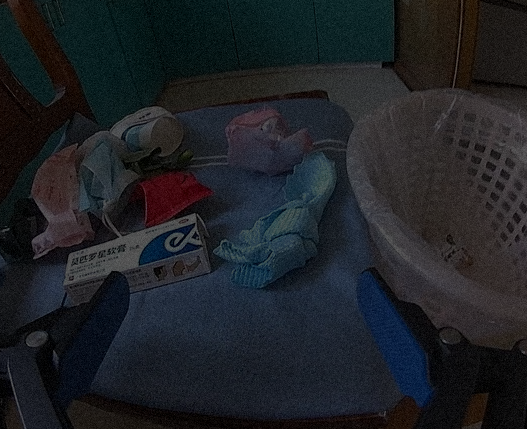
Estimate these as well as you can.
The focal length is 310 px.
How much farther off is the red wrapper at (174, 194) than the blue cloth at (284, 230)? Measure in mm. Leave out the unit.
47
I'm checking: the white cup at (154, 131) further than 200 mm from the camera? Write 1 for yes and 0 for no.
1
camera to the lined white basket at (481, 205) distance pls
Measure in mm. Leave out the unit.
356
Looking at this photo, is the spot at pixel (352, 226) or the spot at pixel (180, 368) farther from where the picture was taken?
spot at pixel (352, 226)
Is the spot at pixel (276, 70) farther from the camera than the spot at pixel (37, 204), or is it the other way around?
spot at pixel (276, 70)
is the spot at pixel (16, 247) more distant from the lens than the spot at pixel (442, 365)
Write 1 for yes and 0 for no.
1
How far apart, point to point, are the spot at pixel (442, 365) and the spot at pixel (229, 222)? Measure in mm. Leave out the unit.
235
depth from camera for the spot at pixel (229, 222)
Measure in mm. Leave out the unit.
285
